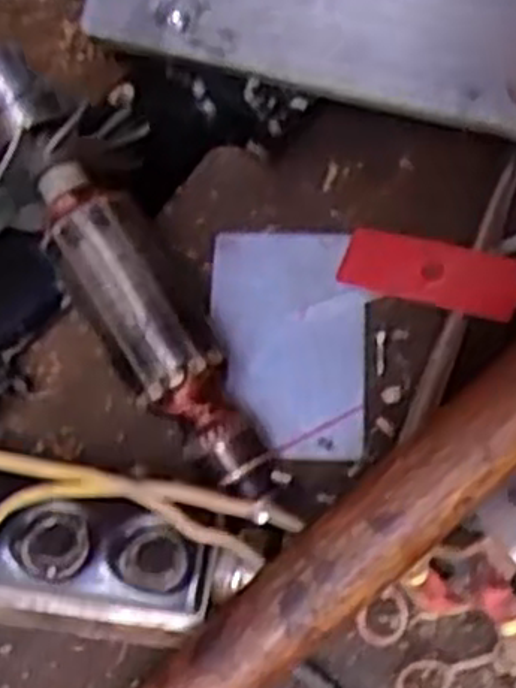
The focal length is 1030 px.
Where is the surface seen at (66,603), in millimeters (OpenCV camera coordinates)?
(-49, 67, 263)

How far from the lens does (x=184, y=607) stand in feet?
0.856

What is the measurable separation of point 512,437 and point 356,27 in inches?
6.87

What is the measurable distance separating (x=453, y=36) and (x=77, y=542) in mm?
209

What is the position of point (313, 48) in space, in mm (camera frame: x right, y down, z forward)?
(19, -97, 357)

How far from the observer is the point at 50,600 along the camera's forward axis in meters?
0.263

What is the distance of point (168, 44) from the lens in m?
0.363

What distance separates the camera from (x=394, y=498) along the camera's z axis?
0.245 m

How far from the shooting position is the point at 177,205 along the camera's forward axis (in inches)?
14.41

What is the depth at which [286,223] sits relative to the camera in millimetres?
363

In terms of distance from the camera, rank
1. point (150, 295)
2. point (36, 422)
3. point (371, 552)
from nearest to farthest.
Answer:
point (371, 552) → point (150, 295) → point (36, 422)

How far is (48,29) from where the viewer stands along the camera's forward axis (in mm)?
408

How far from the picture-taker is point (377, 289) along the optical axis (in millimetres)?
341

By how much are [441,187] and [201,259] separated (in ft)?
0.291

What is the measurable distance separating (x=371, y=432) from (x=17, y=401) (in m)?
0.111

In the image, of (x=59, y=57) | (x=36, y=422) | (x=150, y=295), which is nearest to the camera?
(x=150, y=295)

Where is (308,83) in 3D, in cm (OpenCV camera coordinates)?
(1.8, -8.6, 36.0)

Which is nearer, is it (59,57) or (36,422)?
(36,422)

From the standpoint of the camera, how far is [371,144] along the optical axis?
0.370m

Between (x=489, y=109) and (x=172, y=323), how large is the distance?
5.33 inches

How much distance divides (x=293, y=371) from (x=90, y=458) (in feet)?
0.227

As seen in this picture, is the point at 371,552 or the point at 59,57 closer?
the point at 371,552

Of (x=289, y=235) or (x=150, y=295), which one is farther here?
(x=289, y=235)
